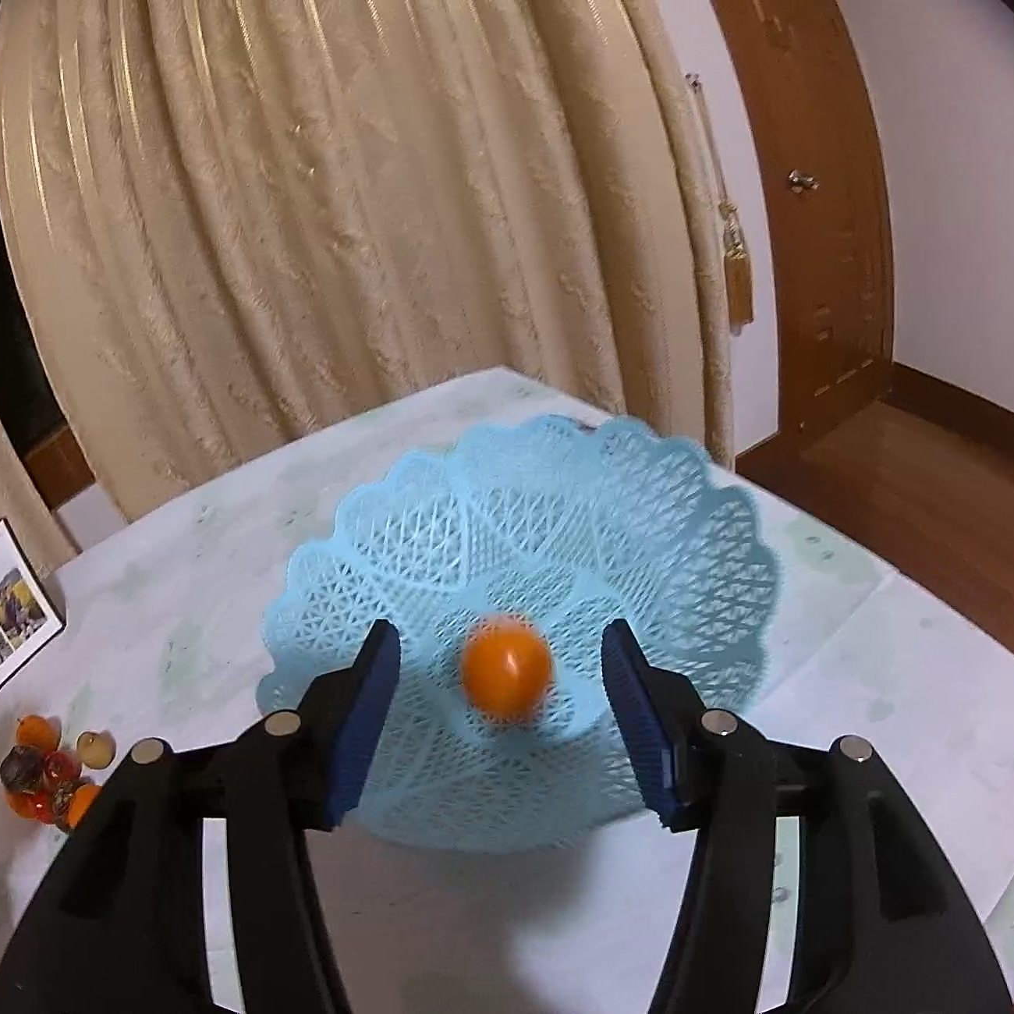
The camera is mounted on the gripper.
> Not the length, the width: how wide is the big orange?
3.7 centimetres
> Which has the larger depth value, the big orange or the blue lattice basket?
The blue lattice basket
